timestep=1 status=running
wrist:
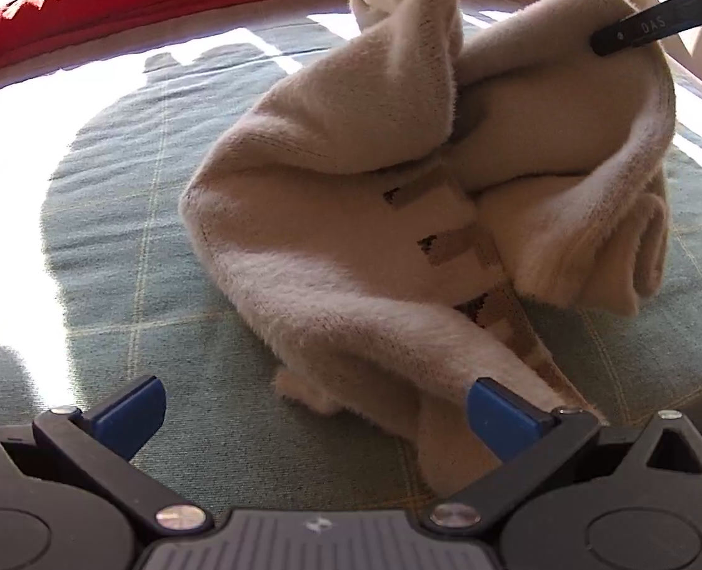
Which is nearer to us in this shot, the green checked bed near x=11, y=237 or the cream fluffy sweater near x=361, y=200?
cream fluffy sweater

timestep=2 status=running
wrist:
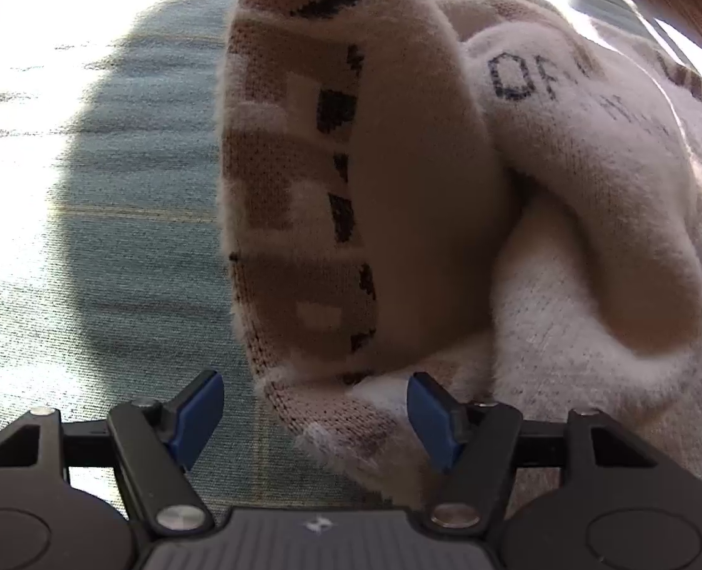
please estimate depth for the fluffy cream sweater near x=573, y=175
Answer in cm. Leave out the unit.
17.0

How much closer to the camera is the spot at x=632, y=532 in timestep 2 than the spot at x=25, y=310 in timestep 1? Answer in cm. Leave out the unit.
25.1

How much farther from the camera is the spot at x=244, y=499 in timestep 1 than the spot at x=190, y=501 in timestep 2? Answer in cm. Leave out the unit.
16.9

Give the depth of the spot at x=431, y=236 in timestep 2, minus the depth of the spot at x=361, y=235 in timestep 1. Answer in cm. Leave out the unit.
-8.4

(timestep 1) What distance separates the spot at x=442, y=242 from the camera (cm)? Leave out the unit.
29.3

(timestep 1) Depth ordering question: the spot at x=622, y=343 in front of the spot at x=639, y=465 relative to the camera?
No

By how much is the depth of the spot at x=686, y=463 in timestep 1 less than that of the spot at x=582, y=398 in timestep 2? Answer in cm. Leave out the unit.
7.6

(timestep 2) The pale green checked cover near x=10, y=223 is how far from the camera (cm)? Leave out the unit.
21.4

